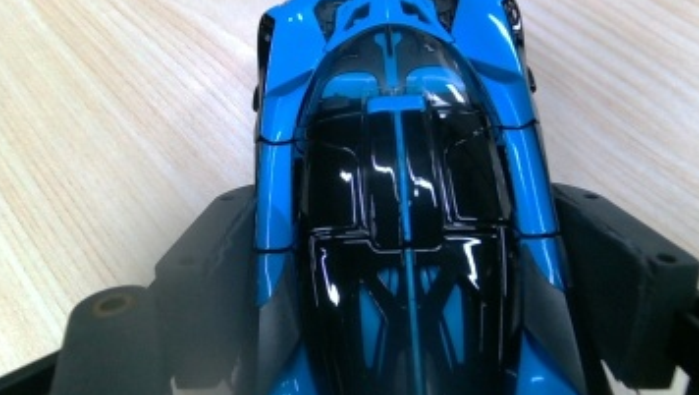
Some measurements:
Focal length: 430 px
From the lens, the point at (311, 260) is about 7.7 cm away.
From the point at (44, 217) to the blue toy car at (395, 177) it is 10.3 cm.
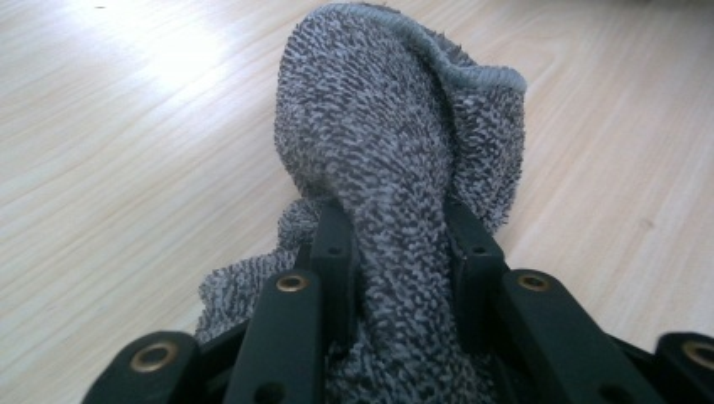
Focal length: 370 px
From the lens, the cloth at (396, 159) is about 8.2 cm away.
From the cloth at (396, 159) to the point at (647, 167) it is 16.1 cm.
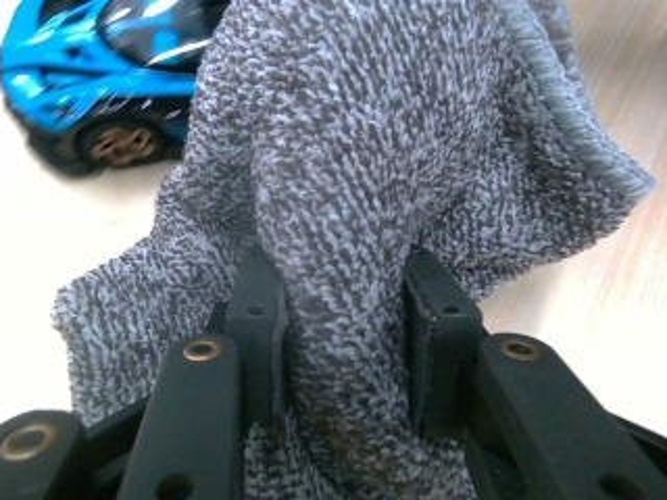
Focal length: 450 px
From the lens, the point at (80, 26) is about 12.1 cm away.
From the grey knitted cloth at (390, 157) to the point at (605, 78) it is 15.7 cm.
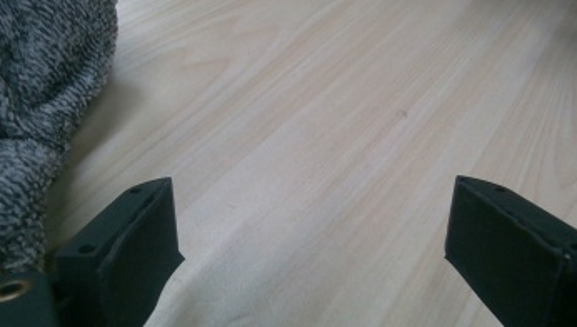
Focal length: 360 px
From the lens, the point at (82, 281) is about 6.1 cm away.
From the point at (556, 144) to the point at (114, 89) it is 22.4 cm.
